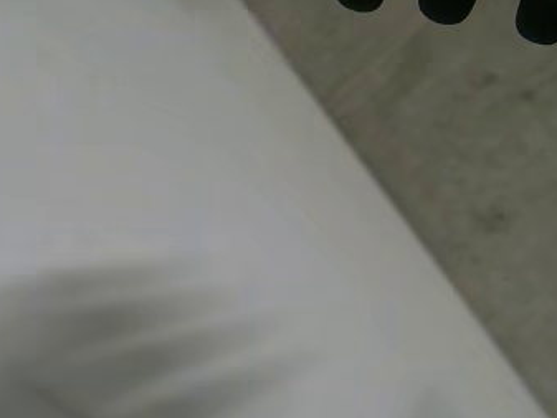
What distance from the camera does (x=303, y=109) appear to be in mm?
676

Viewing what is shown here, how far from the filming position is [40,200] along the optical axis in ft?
0.939

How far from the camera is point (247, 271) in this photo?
0.374 m

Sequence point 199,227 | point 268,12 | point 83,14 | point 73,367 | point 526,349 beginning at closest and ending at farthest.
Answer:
point 73,367, point 199,227, point 83,14, point 526,349, point 268,12

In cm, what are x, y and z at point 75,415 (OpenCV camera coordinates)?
(-7.3, 7.4, 22.5)

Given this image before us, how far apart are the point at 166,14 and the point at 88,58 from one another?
17.1cm

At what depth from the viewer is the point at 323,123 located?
0.698m

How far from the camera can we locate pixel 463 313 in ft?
2.091

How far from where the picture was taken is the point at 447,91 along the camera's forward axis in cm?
67.2

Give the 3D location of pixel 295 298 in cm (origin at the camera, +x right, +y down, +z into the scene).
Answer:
(1.0, 5.5, 39.7)

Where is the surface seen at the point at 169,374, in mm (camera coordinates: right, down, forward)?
(-47, 71, 274)

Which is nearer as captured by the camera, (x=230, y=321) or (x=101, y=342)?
(x=101, y=342)

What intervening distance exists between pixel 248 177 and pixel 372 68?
1.004 feet

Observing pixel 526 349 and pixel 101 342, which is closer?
pixel 101 342

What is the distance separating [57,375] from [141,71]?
0.869ft

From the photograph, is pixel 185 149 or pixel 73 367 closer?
pixel 73 367

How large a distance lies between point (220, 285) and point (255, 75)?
33.0 centimetres

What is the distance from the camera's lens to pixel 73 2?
0.442 m

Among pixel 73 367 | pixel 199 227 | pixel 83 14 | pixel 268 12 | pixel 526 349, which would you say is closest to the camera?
pixel 73 367

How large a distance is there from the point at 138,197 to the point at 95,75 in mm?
98

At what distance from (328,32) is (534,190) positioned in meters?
0.280

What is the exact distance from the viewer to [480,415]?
0.492m

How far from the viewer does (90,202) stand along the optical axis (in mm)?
311
